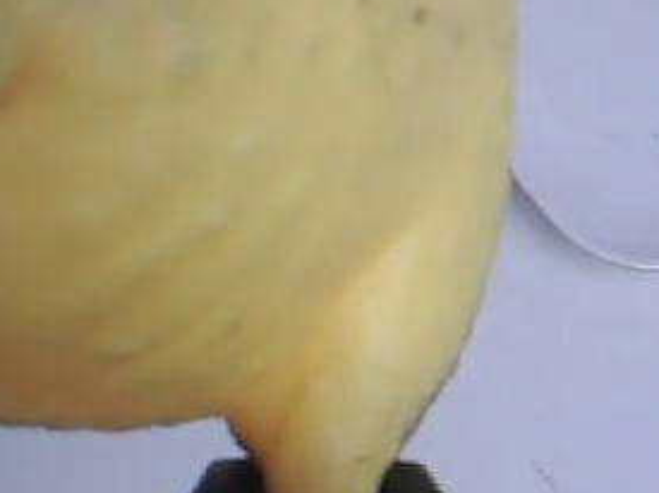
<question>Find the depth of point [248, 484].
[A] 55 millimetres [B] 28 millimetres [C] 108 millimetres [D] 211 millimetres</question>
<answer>C</answer>
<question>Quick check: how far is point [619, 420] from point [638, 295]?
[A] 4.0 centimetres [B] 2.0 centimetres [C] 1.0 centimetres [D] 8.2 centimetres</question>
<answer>A</answer>
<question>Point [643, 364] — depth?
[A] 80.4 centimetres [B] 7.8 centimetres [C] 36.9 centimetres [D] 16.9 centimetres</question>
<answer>C</answer>
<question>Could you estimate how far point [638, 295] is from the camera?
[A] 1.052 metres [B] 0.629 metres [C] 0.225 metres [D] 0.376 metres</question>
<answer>D</answer>
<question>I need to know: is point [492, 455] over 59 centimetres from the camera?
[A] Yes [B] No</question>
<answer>B</answer>
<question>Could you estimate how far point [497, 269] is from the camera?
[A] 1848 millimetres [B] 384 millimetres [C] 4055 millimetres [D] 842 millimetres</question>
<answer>B</answer>
